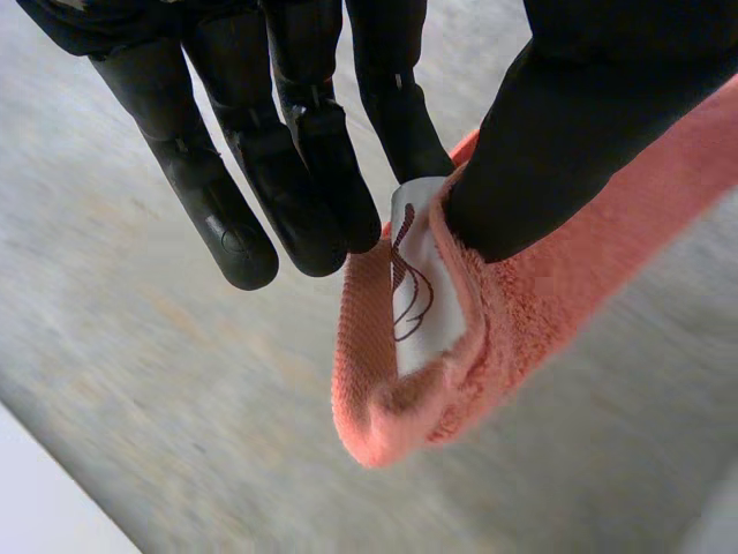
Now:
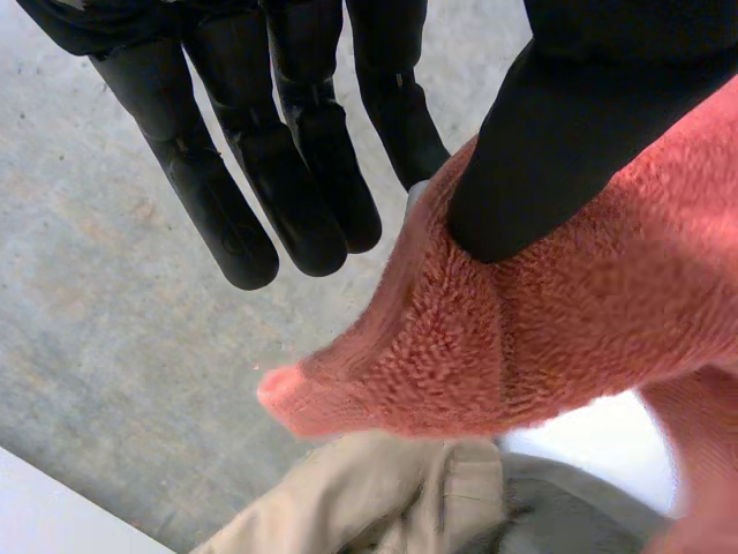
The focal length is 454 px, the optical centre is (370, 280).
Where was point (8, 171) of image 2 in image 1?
[220, 317]
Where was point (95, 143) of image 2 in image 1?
[293, 282]
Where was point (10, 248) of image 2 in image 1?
[218, 393]
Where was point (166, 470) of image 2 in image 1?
out of view
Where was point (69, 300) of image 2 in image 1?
[267, 448]
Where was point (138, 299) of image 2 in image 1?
[333, 448]
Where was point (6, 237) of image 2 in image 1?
[215, 381]
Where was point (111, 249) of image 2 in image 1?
[306, 392]
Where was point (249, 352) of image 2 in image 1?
[457, 519]
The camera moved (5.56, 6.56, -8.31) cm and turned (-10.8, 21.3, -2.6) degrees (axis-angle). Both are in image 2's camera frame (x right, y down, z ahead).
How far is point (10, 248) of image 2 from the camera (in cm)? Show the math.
Same point in image 1: (218, 393)
Lens distortion: small
With the camera's turn undone = (218, 393) rotated by (10.8, -21.3, 2.6) degrees = (-4, 307)
Parallax in y = 307 - 248 = 59 px
Pixels from centre = 307 - 280 = 27 px
Depth = (focal length * move down - pixels from centre * move ahead) / parallax = (454 * 6.56 - 27 * (-8.31)) / 59 = (2978.24 - (-224.37)) / 59 = 3202.61 / 59 = 54.3 cm
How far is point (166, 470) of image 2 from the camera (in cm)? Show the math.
Same point in image 1: out of view, so can't triangulate
Depth by eye: about 58.7 cm
